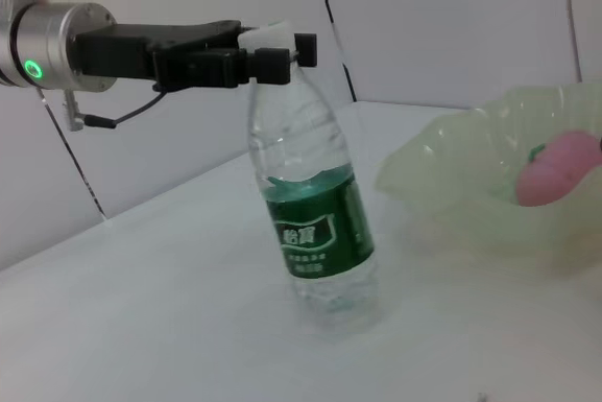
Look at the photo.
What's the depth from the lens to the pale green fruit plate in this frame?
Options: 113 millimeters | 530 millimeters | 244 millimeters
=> 530 millimeters
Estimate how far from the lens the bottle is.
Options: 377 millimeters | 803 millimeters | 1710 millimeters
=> 377 millimeters
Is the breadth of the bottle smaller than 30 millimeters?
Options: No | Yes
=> No
